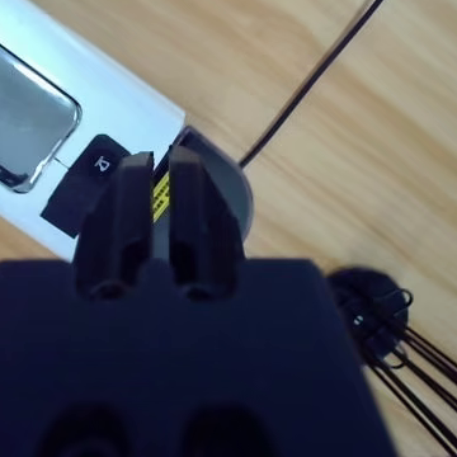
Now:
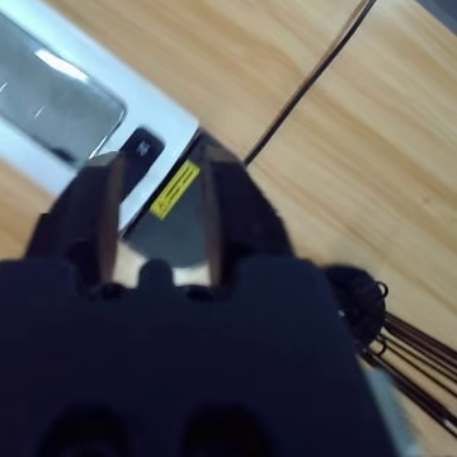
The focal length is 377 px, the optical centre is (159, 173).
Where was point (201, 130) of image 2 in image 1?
[189, 125]
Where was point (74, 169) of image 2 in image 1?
[12, 187]
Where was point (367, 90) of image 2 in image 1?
[398, 67]
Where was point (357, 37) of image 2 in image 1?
[388, 3]
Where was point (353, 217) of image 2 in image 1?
[376, 215]
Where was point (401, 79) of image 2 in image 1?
[439, 53]
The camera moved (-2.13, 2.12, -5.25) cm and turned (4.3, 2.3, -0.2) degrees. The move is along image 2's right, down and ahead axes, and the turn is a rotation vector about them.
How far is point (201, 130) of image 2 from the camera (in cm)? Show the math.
Match in image 1: (189, 125)
Lens distortion: small
Without the rotation = (189, 125) rotated by (-4.3, -2.3, 0.2) degrees = (174, 154)
Shift in x = 174 - 201 = -27 px
Pixels from centre = 174 - 159 = 15 px
Depth = (focal length * move right - pixels from centre * move ahead) / shift = (377 * (-2.13) - 15 * (-5.25)) / (-27) = (-803.01 - (-78.75)) / (-27) = -724.26 / (-27) = 26.8 cm
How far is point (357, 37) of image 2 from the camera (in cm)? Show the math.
Match in image 1: (388, 3)
Lens distortion: small
Without the rotation = (388, 3) rotated by (-4.3, -2.3, 0.2) degrees = (362, 40)
Shift in x = 362 - 357 = 5 px, too small to triangulate
Depth by eye ~ 44.7 cm
